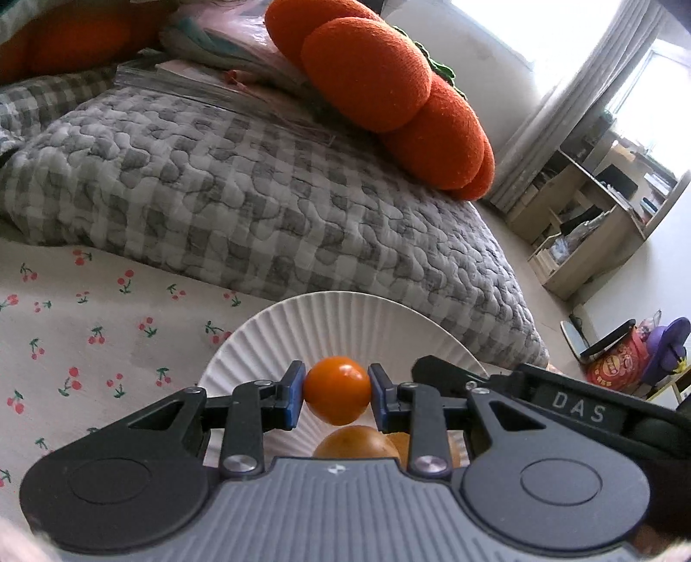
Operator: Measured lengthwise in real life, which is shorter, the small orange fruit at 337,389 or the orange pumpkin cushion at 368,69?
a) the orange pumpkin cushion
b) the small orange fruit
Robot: b)
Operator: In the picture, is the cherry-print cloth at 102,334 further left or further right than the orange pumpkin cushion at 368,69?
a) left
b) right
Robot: a)
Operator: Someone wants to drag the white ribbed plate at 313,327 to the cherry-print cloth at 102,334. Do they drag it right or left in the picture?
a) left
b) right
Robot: a)
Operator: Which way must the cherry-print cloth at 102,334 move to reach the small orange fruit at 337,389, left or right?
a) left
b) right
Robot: b)
